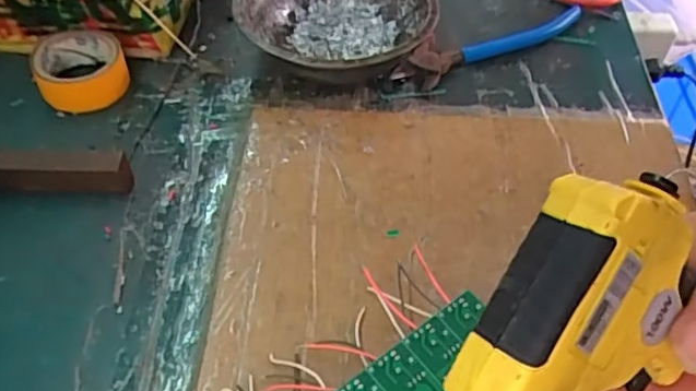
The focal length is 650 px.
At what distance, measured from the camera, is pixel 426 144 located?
0.391 metres

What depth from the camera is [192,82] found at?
431mm

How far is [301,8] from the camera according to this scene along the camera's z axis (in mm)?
471

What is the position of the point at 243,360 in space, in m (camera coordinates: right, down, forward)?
(-0.048, 0.077, 0.300)

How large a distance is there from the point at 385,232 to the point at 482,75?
0.502 ft

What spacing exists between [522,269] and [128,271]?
0.219 metres

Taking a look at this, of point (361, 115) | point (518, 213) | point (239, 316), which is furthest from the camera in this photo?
point (361, 115)

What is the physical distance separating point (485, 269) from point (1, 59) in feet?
1.140

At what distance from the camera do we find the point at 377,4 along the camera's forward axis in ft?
1.551

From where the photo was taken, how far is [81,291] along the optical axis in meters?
0.330

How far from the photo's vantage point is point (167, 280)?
1.096 ft

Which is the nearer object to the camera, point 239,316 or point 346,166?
point 239,316

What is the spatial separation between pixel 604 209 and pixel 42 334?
26.3 cm

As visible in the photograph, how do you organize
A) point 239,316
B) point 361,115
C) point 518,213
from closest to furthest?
point 239,316 < point 518,213 < point 361,115

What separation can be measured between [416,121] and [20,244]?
23.4cm

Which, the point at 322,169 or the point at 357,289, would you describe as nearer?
the point at 357,289

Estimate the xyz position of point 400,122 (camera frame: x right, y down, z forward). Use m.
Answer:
(0.033, -0.045, 0.405)

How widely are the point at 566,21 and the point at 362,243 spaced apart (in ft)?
0.802

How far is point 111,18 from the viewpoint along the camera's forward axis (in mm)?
422

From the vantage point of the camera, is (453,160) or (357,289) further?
(453,160)

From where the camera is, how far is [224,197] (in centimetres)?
36.7

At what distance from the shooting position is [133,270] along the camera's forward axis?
0.338 metres

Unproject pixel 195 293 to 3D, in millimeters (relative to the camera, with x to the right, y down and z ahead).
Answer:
(-76, 49, 328)
